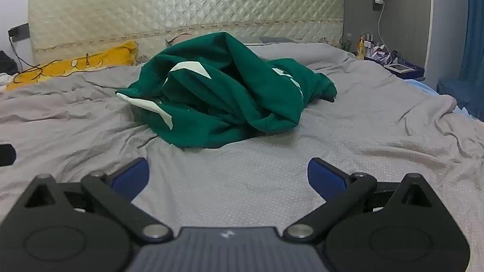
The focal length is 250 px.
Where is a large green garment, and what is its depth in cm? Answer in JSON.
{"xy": [207, 92], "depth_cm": 46.3}
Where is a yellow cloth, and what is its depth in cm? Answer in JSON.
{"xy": [122, 54], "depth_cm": 101.3}
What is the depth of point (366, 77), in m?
0.820
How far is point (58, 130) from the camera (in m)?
0.560
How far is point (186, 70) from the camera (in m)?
0.457
